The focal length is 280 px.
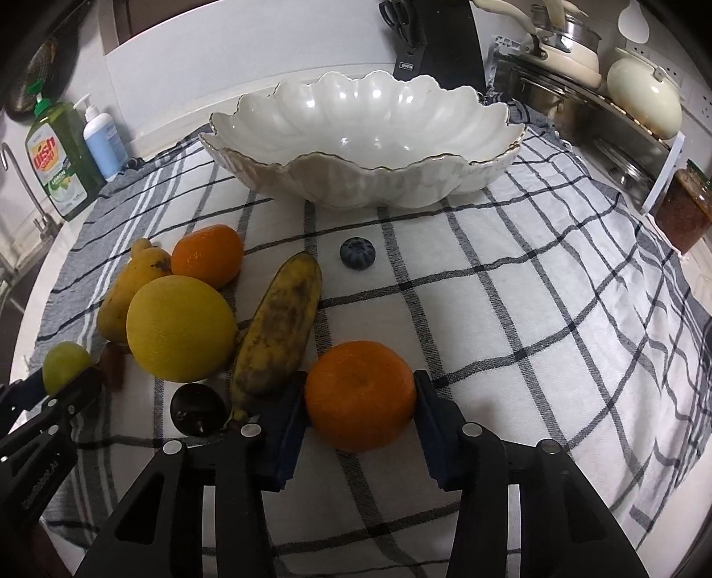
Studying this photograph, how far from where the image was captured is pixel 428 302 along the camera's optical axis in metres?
0.155

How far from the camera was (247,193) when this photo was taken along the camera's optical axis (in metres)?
0.229

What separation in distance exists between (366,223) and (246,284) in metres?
0.094

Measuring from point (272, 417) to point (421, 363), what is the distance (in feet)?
0.268

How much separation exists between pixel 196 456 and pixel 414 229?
0.184m

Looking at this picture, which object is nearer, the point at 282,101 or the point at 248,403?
the point at 248,403

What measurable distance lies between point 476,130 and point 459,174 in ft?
0.518

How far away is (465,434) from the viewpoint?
0.219ft

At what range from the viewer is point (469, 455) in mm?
61

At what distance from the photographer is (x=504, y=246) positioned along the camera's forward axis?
0.596 feet

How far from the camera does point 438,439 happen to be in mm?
68

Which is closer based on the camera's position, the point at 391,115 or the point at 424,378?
the point at 424,378

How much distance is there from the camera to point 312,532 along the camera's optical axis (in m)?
0.086

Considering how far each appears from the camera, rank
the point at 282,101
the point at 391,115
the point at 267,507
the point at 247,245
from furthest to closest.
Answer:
the point at 391,115, the point at 282,101, the point at 247,245, the point at 267,507

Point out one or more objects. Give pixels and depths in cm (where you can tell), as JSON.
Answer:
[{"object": "blueberry", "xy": [357, 253], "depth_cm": 16.2}, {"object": "orange", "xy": [360, 395], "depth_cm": 8.8}, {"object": "jar", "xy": [685, 208]}, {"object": "white scalloped bowl", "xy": [468, 170], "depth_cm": 13.9}, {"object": "dark plum", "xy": [198, 408], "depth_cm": 10.2}, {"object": "spotted banana", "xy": [279, 324], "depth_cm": 12.2}]

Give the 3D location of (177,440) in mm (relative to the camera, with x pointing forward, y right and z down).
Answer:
(61, -54, 44)

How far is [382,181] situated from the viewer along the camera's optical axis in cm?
13.8

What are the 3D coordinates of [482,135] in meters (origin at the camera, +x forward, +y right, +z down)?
(0.226, 0.126, -0.157)
